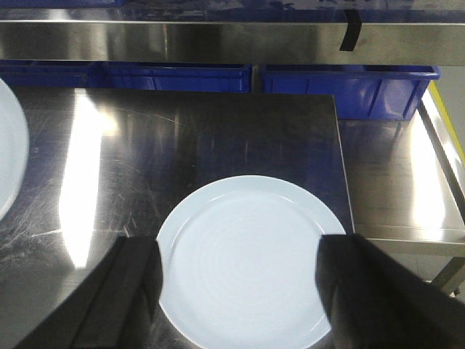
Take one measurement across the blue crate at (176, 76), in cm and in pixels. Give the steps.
Real span ≈ 38.1 cm
Opposite edges: (106, 75), (249, 78)
Apparent span = √((249 - 106)² + (78 - 75)²) = 143 px
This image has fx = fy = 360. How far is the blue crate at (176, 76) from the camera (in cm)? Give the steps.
Depth = focal length × real span / apparent span = 360 × 38.1 / 143 = 95.9 cm
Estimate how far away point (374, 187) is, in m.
0.929
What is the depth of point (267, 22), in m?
0.449
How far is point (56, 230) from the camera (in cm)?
37.5
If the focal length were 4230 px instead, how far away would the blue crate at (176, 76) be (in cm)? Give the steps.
Depth = focal length × real span / apparent span = 4230 × 38.1 / 143 = 1127.0 cm
